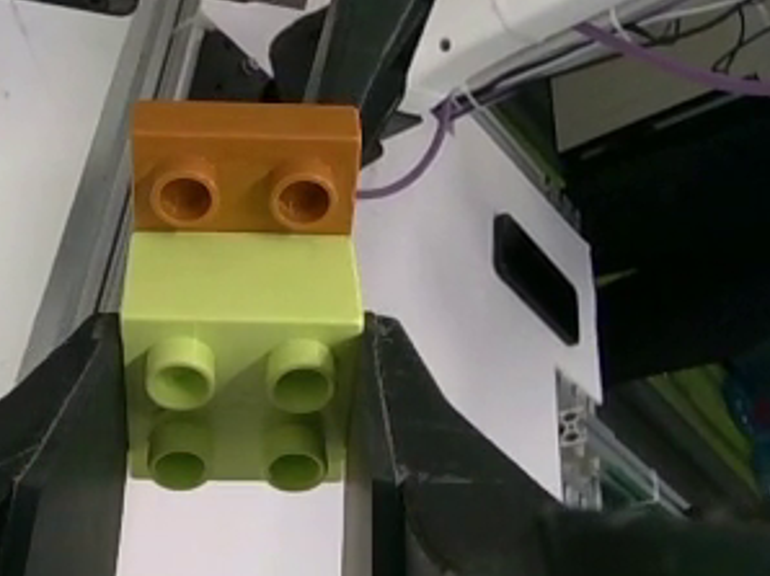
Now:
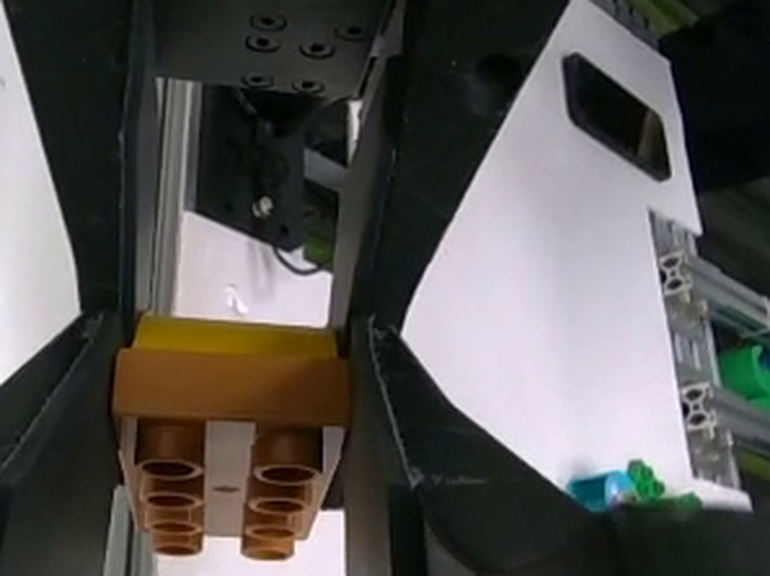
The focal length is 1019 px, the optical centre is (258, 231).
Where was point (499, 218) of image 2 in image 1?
[419, 333]
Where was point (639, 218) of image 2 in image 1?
[546, 371]
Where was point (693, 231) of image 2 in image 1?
[594, 398]
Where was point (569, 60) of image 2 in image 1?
[500, 218]
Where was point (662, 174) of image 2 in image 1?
[572, 339]
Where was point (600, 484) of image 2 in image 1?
out of view
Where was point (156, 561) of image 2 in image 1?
hidden
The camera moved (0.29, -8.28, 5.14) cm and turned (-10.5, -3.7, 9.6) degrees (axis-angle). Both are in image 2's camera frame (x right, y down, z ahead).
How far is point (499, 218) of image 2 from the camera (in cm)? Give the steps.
Match in image 1: (419, 333)
Lens distortion: small
With the camera's turn undone = (419, 333) rotated by (10.5, 3.7, -9.6) degrees = (487, 112)
Disparity in y = 112 − 218 = -106 px
Pixels from centre = 112 − 231 = -119 px
Depth = (focal length × move down − pixels from centre × move ahead) ÷ disparity = (1019 × (-8.28) − (-119) × 5.14) ÷ (-106) = (-8437.32 − (-611.66)) ÷ (-106) = -7825.66 ÷ (-106) = 73.8 cm
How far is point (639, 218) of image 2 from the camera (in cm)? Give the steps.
Match in image 1: (546, 371)
Lens distortion: small
With the camera's turn undone = (546, 371) rotated by (10.5, 3.7, -9.6) degrees = (621, 129)
Disparity in y = 129 − 218 = -89 px
Pixels from centre = 129 − 231 = -102 px
Depth = (focal length × move down − pixels from centre × move ahead) ÷ disparity = (1019 × (-8.28) − (-102) × 5.14) ÷ (-89) = (-8437.32 − (-524.28)) ÷ (-89) = -7913.04 ÷ (-89) = 88.9 cm
